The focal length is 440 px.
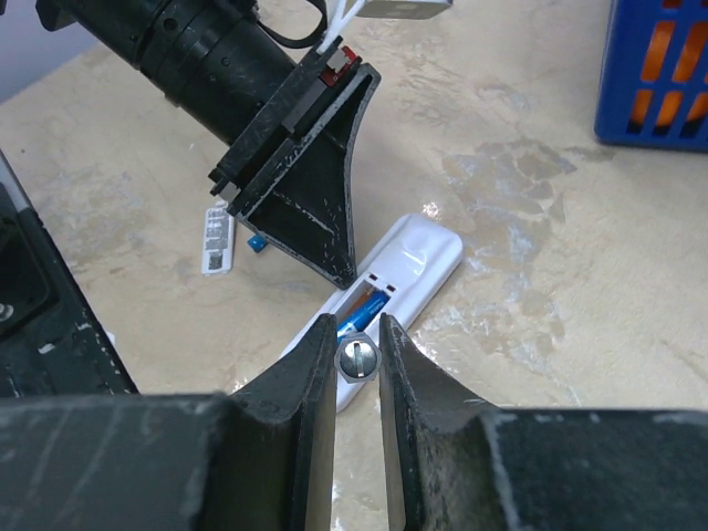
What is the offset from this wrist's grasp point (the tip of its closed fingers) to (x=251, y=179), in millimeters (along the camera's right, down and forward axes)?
(-52, -62, 59)

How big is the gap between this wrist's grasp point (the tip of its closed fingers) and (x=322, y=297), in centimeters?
13.8

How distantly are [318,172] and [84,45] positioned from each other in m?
0.530

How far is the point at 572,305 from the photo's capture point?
247mm

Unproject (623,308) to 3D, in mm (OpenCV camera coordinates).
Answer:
(145, 20, 241)

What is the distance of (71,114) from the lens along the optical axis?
464 mm

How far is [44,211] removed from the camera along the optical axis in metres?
0.390

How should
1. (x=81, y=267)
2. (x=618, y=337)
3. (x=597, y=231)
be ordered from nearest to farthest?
(x=618, y=337) → (x=597, y=231) → (x=81, y=267)

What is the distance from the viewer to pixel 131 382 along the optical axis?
28.1 centimetres

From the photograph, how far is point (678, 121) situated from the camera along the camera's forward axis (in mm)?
259

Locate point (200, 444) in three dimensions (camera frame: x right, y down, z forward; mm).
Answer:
(-12, 13, 32)

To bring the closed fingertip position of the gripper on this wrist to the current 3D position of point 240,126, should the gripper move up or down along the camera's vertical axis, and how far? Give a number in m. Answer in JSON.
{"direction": "up", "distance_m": 0.089}

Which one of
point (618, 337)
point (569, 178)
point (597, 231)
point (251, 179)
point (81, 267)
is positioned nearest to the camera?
point (251, 179)

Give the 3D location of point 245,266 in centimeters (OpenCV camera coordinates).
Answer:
(-8.4, -0.4, 31.1)

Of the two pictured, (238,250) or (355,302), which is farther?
(238,250)

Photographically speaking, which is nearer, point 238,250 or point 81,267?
point 238,250

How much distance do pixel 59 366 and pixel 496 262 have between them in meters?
0.302

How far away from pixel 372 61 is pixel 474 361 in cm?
29.5

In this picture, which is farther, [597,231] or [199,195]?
[199,195]

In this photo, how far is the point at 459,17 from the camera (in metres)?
0.407

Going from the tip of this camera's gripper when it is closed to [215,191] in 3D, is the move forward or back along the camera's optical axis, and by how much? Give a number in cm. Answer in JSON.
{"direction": "forward", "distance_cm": 5.4}

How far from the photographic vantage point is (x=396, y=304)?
249mm

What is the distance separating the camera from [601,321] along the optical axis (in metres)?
0.240

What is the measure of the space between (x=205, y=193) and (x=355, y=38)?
21.6 centimetres

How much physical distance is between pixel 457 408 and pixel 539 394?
177mm

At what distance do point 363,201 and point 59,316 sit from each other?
0.241 metres

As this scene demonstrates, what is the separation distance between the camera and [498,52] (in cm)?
37.1
